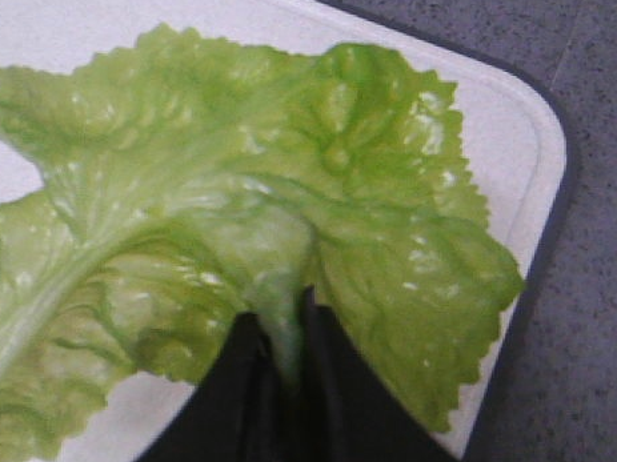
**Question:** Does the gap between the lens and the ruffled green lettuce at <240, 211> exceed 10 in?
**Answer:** Nope

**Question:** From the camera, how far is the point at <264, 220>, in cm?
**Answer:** Roughly 12.9 cm.

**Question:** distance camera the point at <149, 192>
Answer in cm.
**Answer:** 13.7 cm.

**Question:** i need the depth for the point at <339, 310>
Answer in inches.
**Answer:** 5.2 in from the camera.

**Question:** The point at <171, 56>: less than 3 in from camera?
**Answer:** Nope

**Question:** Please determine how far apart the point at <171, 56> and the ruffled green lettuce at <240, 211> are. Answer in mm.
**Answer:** I'd say 54 mm.

